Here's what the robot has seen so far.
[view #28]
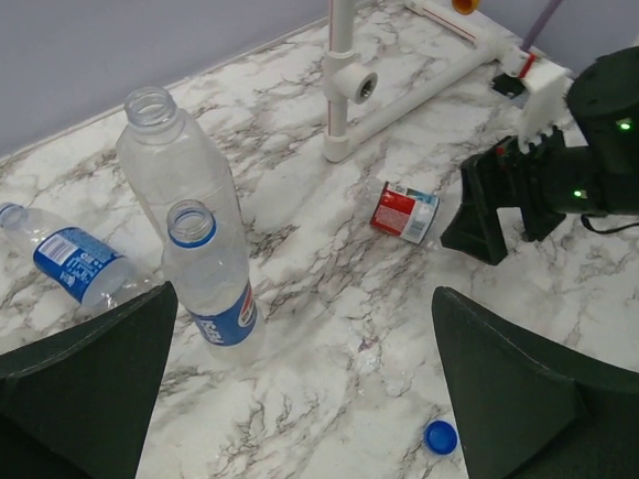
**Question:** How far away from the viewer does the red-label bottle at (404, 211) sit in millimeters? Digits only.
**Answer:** 492

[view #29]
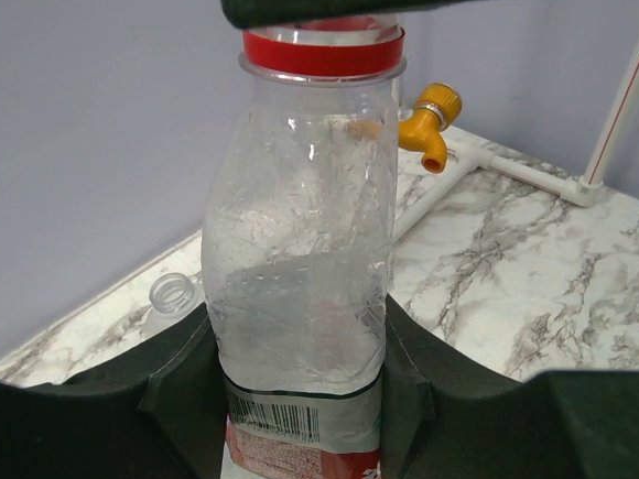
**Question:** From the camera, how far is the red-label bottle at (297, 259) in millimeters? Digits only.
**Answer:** 91

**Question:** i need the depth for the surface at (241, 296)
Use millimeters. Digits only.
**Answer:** 95

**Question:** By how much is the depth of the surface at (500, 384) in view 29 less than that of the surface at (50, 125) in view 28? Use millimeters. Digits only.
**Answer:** 548

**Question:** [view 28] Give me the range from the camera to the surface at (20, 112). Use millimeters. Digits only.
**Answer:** 579

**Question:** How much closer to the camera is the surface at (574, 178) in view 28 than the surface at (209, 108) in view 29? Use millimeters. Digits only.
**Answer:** 330

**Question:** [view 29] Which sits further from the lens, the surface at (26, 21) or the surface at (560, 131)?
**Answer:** surface at (560, 131)

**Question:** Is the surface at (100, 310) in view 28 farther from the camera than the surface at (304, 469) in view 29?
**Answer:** yes

